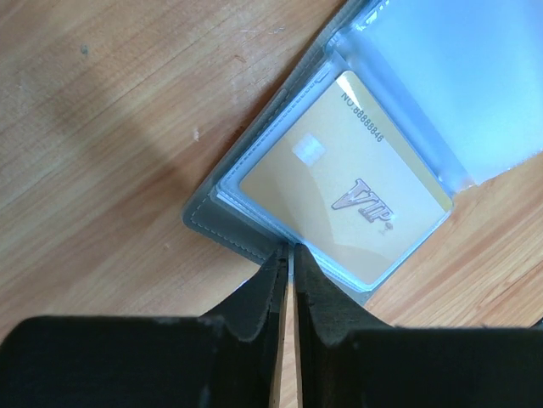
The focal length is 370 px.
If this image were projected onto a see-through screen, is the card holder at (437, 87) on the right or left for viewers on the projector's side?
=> right
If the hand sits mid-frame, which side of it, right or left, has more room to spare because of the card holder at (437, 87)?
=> left
